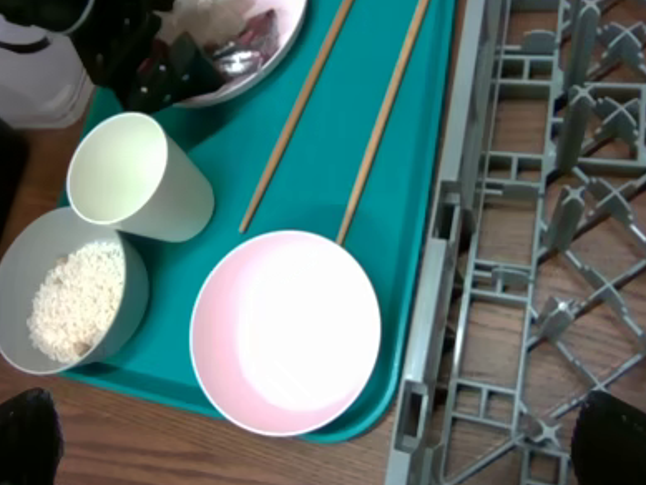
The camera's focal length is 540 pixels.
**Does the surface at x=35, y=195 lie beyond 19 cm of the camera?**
yes

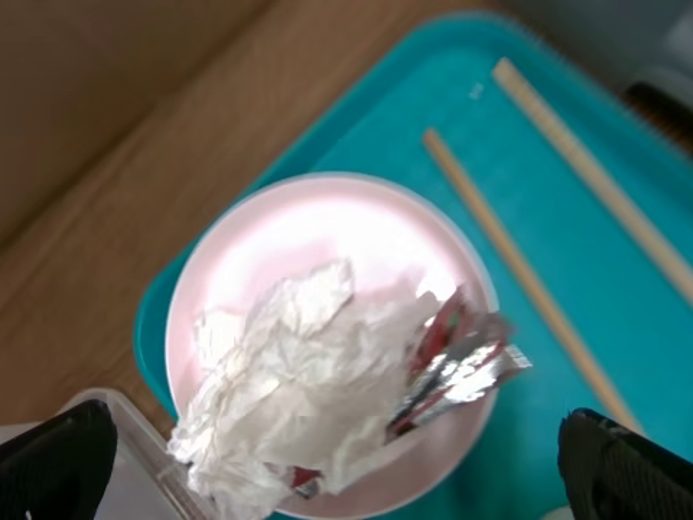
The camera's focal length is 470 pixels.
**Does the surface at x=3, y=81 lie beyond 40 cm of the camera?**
no

